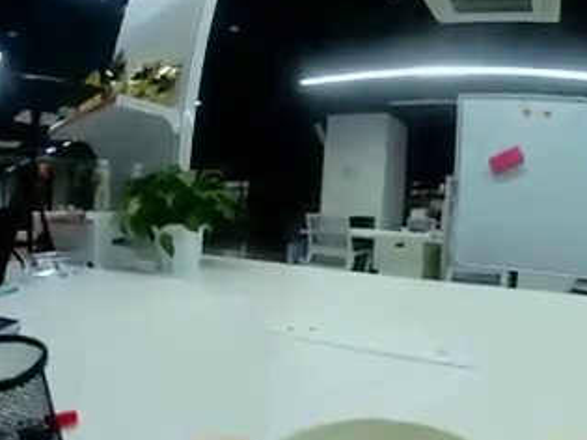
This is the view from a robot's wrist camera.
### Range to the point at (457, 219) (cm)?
Looks like 123.5 cm.

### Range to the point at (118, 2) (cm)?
Looks like 293.8 cm.

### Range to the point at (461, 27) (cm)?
Looks like 293.5 cm.

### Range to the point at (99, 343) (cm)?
Looks like 49.3 cm.

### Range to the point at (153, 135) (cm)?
Looks like 151.0 cm.

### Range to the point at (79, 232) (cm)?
Looks like 119.8 cm.

